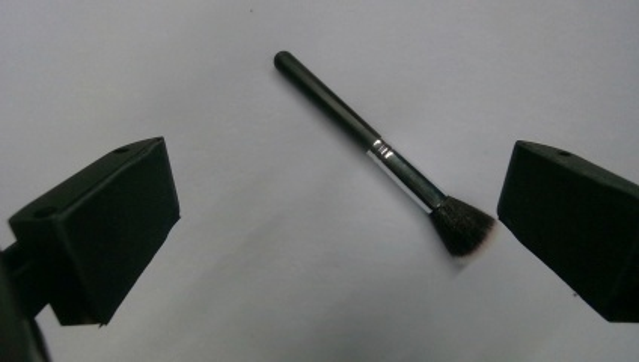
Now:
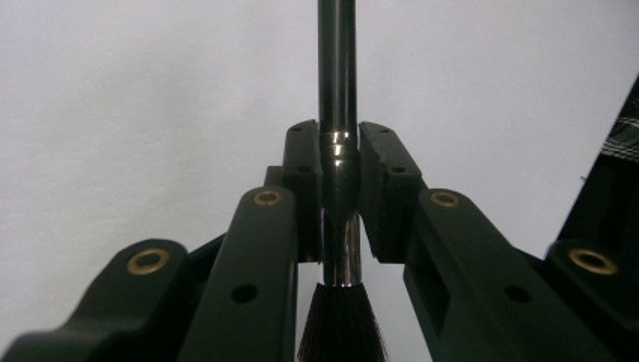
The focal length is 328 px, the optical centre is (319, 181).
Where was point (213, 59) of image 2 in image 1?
[442, 31]
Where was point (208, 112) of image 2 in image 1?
[432, 81]
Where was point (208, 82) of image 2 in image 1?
[436, 52]
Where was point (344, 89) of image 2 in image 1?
moved
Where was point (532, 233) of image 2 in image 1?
out of view
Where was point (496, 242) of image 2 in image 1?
on the gripper
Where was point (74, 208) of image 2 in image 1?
[312, 145]
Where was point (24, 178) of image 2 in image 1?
[276, 110]
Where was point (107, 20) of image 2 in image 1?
out of view
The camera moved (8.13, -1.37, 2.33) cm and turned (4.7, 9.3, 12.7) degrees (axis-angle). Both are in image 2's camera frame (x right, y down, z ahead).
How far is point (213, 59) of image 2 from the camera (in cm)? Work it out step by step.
Match in image 1: (442, 31)
Lens distortion: small
With the camera's turn undone = (442, 31) rotated by (-4.7, -9.3, -12.7) degrees = (352, 51)
Shift in x = 352 - 213 = 139 px
Pixels from centre = 352 - 319 = 33 px
Depth = (focal length * move right - pixels from centre * move ahead) / shift = (328 * 8.13 - 33 * 2.33) / 139 = (2666.64 - 76.89) / 139 = 2589.75 / 139 = 18.6 cm
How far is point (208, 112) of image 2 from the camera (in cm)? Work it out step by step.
Match in image 1: (432, 81)
Lens distortion: small
With the camera's turn undone = (432, 81) rotated by (-4.7, -9.3, -12.7) degrees = (354, 97)
Shift in x = 354 - 208 = 146 px
Pixels from centre = 354 - 319 = 35 px
Depth = (focal length * move right - pixels from centre * move ahead) / shift = (328 * 8.13 - 35 * 2.33) / 146 = (2666.64 - 81.55) / 146 = 2585.09 / 146 = 17.7 cm
